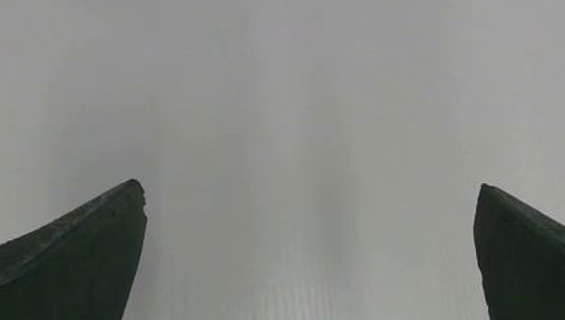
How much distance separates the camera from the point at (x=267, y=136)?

Roughly 32.4 centimeters.

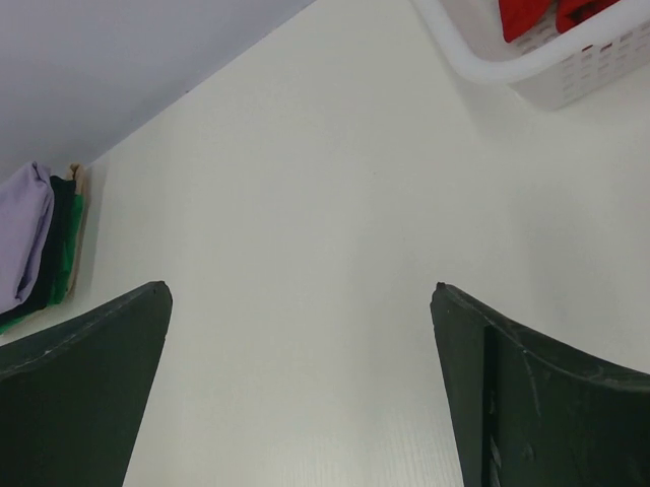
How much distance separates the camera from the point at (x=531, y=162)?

Roughly 32.0 centimeters.

